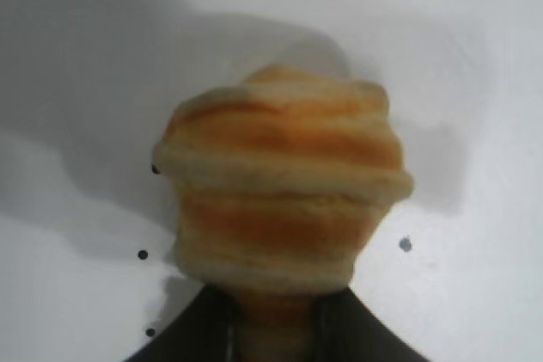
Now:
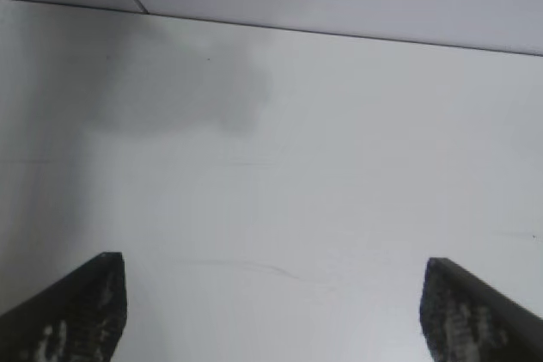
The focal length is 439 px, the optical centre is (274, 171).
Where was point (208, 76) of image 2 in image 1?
out of view
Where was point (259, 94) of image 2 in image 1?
out of view
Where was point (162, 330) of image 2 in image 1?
out of view
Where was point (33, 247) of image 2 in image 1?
out of view
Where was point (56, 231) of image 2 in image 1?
out of view
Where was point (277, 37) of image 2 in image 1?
out of view
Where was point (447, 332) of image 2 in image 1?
on the gripper
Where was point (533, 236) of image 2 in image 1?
out of view
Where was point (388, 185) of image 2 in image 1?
out of view
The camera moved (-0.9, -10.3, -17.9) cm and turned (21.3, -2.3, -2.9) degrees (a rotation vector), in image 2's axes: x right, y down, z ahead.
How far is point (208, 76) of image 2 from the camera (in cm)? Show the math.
Match in image 1: out of view, so can't triangulate
Depth by eye ≈ 35.0 cm
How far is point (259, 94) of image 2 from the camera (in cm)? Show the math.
Match in image 1: out of view, so can't triangulate
Depth by eye ≈ 34.7 cm
